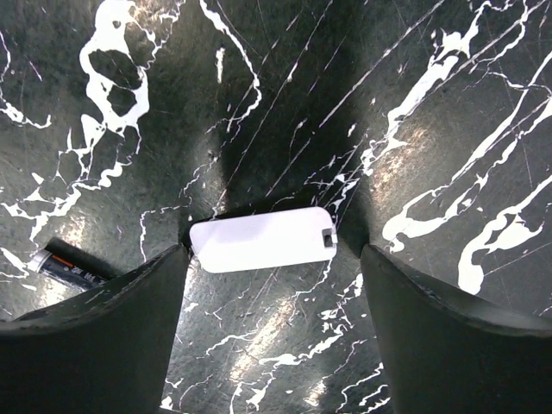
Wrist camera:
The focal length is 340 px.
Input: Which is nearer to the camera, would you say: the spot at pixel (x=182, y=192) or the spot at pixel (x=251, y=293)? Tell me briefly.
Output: The spot at pixel (x=182, y=192) is closer.
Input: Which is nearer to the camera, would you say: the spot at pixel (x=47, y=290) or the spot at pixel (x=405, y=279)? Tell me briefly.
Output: The spot at pixel (x=405, y=279) is closer.
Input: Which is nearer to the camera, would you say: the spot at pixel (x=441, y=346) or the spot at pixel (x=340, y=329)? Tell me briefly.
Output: The spot at pixel (x=441, y=346) is closer.
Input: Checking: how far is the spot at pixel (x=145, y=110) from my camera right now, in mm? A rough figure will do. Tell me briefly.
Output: Its depth is about 121 millimeters.
